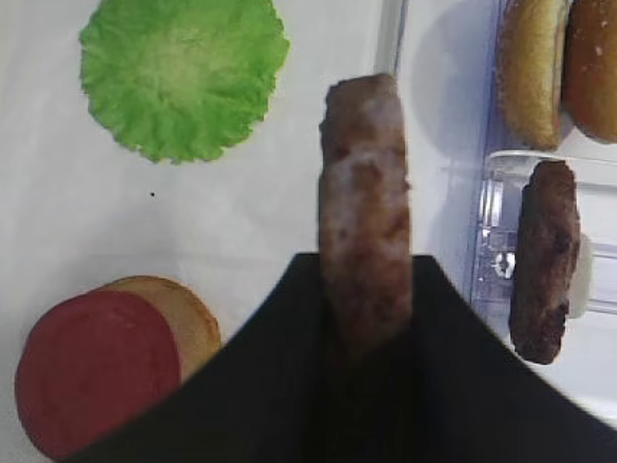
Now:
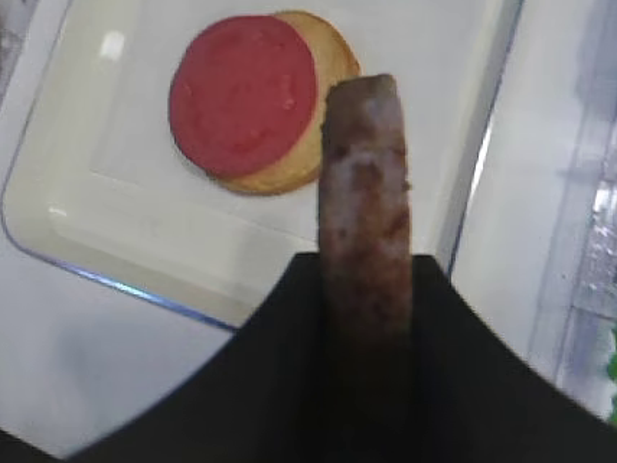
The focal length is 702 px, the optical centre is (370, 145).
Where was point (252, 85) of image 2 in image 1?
[111, 370]
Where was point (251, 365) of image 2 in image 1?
on the gripper
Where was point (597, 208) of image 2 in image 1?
hidden
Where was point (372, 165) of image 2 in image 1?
moved
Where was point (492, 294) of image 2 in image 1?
out of view
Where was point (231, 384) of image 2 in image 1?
on the gripper
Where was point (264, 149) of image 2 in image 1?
hidden
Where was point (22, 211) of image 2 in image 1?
out of view
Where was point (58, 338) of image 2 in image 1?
out of view
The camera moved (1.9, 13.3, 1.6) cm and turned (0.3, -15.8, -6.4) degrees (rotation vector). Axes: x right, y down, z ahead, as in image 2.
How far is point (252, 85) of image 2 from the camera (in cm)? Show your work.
Match in image 1: (111, 370)
Lens distortion: small
With the camera's turn undone = (111, 370) rotated by (-0.3, 15.8, 6.4) degrees = (293, 342)
Disparity in y = 342 - 85 = 257 px
Pixels from centre = 342 - 145 = 197 px
Depth = (focal length * move down - pixels from centre * move ahead) / disparity = (702 * 13.3 - 197 * 1.6) / 257 = (9336.6 - 315.2) / 257 = 9021.4 / 257 = 35.1 cm
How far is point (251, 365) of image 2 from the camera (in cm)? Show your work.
Match in image 1: it moves with the camera, so can't triangulate
Depth by eye ~ 8.1 cm
